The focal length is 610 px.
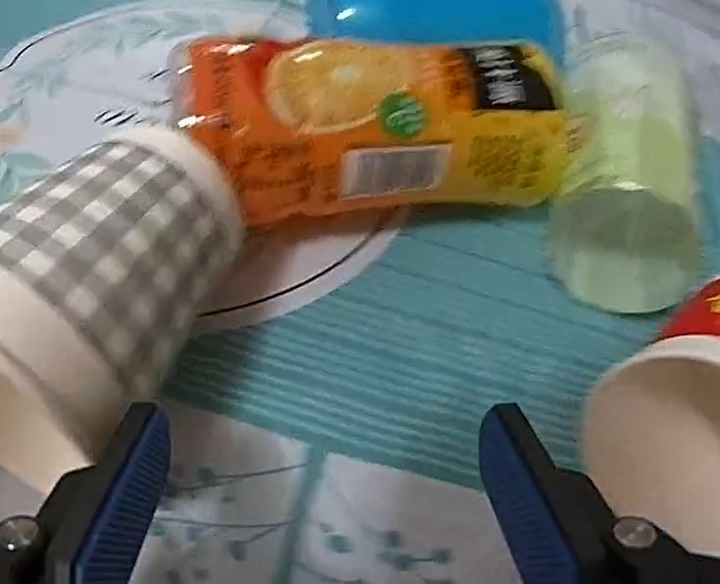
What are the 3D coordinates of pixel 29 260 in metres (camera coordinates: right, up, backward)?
(-0.065, 0.006, -0.107)

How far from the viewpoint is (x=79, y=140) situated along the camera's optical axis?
21.2 centimetres

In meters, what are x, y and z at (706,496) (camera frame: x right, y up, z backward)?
(0.104, -0.062, -0.151)

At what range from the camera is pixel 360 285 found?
19.8 cm

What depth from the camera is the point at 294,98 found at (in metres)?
0.16

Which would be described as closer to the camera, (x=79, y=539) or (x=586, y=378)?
(x=79, y=539)

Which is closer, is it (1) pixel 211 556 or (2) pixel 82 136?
(1) pixel 211 556

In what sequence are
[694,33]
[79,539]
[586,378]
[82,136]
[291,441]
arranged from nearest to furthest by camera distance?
[79,539]
[291,441]
[586,378]
[82,136]
[694,33]

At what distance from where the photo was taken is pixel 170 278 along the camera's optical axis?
133 millimetres

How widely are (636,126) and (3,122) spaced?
24.4cm

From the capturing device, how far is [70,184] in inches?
4.96

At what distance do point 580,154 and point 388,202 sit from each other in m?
0.07

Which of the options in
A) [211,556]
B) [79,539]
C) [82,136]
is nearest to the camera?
[79,539]

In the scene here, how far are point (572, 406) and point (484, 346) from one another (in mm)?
36

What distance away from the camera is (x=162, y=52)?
252mm

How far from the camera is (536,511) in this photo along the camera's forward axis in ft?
0.30

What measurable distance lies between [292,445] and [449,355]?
0.06m

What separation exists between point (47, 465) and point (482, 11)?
0.22 m

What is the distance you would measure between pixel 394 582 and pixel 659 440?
0.09m

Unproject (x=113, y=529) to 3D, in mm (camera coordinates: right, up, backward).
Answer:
(-38, -38, -83)

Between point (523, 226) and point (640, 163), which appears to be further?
point (523, 226)

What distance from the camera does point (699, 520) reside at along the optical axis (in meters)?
0.15

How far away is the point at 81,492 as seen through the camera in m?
0.09
